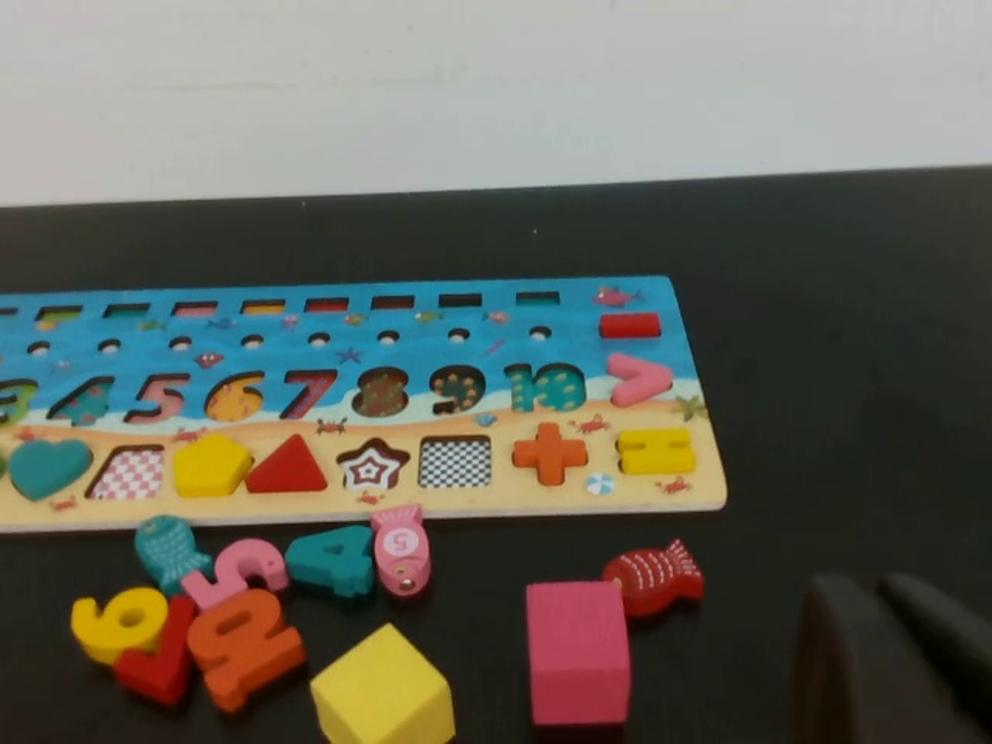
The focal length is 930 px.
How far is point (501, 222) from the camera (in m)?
0.614
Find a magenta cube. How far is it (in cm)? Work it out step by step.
Position in the image: (577, 626)
Edges: (530, 655), (628, 651)
Size in the image = sqrt((628 - 530)^2 + (655 - 651)^2) = 98 px
True size: about 3.4 cm
Depth = focal length * true size / size in the image = 930 * 3.4 / 98 = 32.3 cm
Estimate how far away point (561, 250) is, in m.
0.588
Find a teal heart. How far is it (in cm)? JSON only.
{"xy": [42, 465], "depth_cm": 45.3}
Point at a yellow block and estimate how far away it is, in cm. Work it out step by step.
Position in the image: (214, 464)
Edges: (174, 467), (251, 463)
Size in the image = sqrt((251 - 174)^2 + (467 - 463)^2) = 77 px
True size: about 3.6 cm
Depth = focal length * true size / size in the image = 930 * 3.6 / 77 = 43.5 cm
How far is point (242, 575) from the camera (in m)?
0.393
